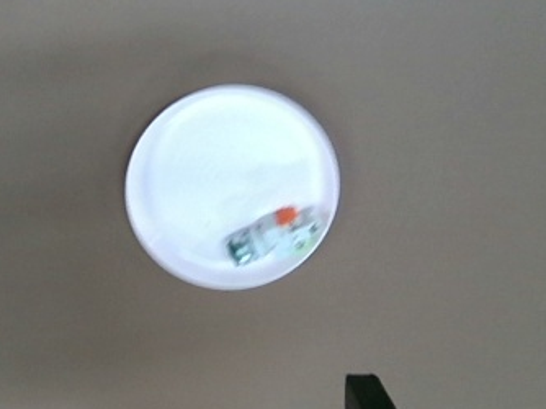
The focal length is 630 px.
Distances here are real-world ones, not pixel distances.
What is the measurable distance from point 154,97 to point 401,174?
230 millimetres

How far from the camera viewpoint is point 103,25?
20.09 inches

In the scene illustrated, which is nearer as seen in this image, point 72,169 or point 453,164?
point 72,169

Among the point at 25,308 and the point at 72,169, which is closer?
the point at 72,169

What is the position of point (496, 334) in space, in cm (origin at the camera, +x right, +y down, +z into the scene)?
(21.3, 12.4, 64.6)

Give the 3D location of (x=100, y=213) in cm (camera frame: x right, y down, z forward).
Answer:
(-15.7, 0.8, 56.4)

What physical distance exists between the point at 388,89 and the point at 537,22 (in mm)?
135

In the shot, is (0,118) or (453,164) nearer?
(0,118)

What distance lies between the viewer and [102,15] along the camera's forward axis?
508 mm

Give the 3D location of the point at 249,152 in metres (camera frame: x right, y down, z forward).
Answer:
(-0.022, -0.046, 0.557)

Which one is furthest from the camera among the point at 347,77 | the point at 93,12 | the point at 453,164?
the point at 453,164

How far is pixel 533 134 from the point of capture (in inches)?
22.90

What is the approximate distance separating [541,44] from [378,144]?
16.0cm

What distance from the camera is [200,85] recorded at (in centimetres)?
53.6

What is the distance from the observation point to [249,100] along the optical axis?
53.9 centimetres

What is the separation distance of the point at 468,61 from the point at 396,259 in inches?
7.44

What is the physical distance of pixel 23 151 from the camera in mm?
538

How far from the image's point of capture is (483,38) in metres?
0.548

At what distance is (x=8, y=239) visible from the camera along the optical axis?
1.846ft

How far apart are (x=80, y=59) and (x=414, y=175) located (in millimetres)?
311

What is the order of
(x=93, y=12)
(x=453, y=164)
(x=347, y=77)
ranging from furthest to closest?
(x=453, y=164) → (x=347, y=77) → (x=93, y=12)

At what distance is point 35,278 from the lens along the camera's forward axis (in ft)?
1.895

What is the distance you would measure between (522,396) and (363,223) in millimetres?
251
